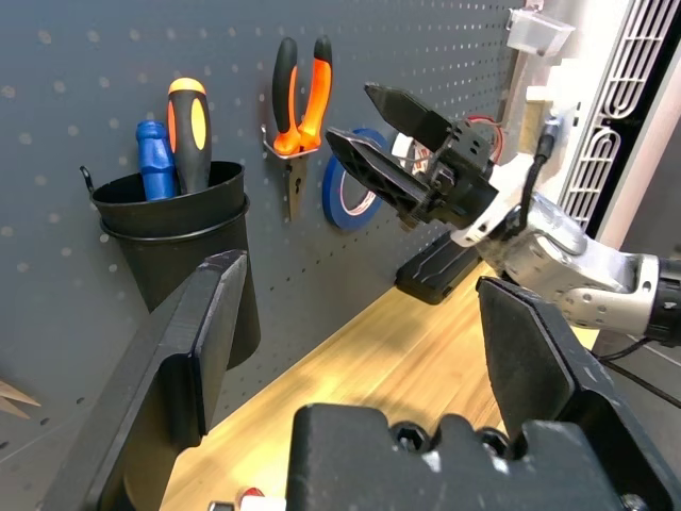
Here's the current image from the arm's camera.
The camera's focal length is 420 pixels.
I'm trying to figure out if the spot at (508, 374) or the spot at (472, 59) is closer to the camera. Which? Tell me briefly.
Answer:
Should be the spot at (508, 374).
How far back from the lens is the spot at (245, 372)? Tell me briefly.
Answer:
Close to 0.42 m.
So how far away from us is the spot at (45, 322) in this picture? Tell me briefly.
Answer:
That's 0.26 m.
In three-dimensional space, how far apart are the spot at (508, 374) and the spot at (96, 266)? Tell me briefly.
Answer:
~0.27 m
I'd like to know which is nearer the camera: the spot at (675, 429) or the spot at (441, 444). Tell me briefly.
Answer:
The closer one is the spot at (441, 444).
Is the spot at (96, 266) more than 0.1 m from where the picture was taken?
Answer:
yes
